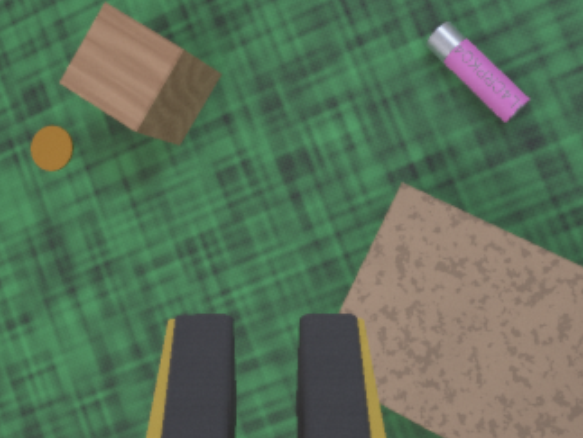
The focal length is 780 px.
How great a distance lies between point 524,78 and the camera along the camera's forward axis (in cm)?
34.5

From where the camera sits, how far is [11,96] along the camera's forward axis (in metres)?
0.400

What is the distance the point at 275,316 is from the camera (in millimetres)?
368

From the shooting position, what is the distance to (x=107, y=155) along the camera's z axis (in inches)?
15.27

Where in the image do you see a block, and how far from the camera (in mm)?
(139,76), 327 mm

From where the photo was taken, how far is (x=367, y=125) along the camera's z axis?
1.180ft

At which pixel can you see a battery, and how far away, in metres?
(477,71), 0.335 metres

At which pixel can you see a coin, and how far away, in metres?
[51, 148], 0.392 metres
